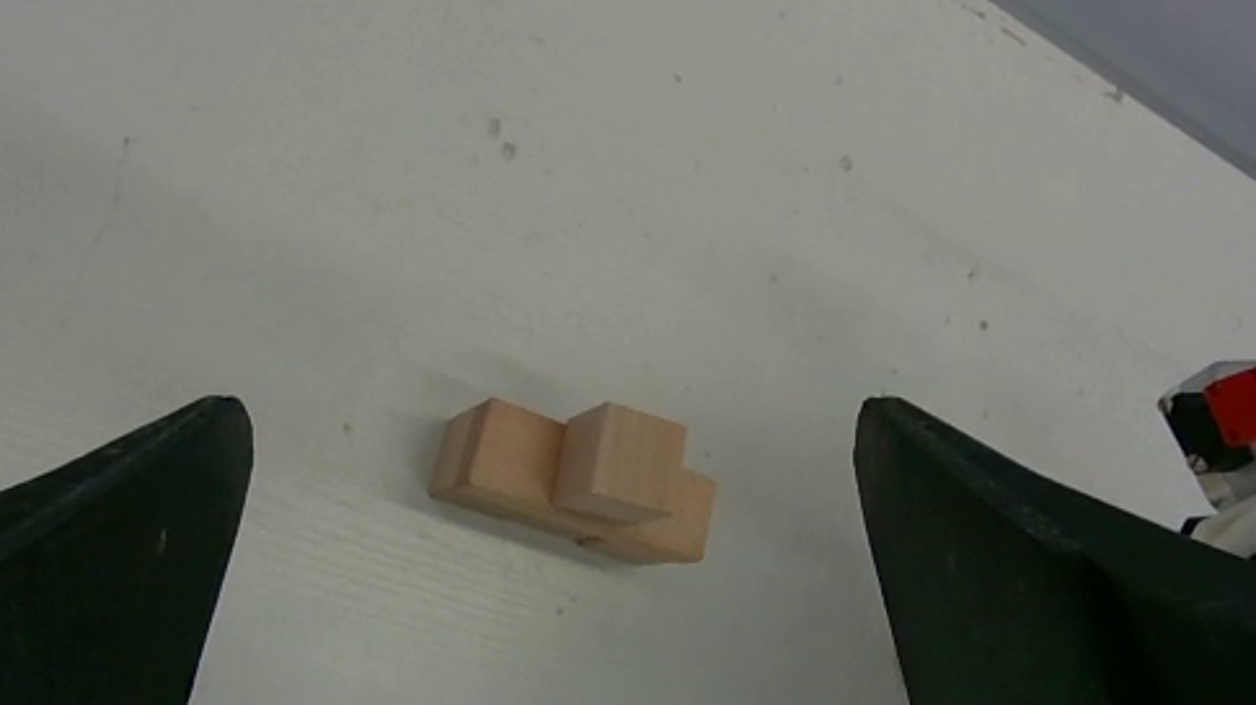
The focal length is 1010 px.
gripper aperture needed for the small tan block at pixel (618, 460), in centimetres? about 3.8 centimeters
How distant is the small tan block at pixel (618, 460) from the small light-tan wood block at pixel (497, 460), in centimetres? about 4.2 centimeters
